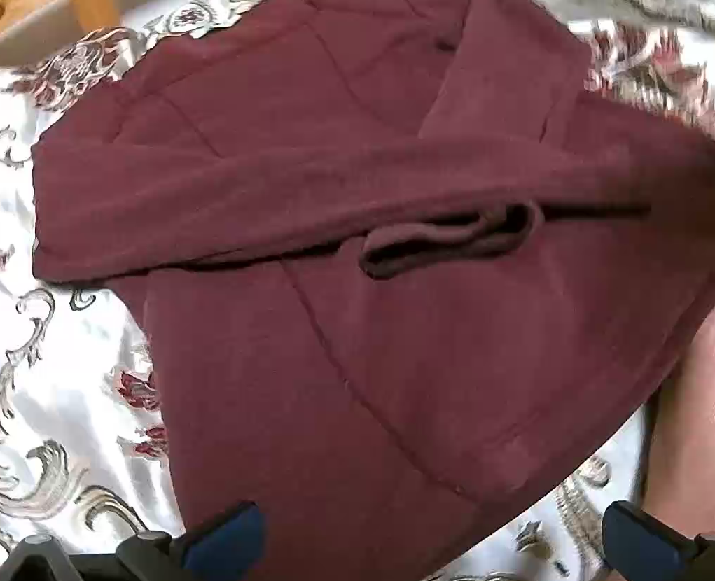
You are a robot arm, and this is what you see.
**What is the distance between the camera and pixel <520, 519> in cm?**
17.5 cm

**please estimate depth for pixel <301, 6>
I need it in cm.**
47.1 cm

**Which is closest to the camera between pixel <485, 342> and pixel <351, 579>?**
Pixel <351, 579>

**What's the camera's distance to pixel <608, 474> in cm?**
18.3 cm

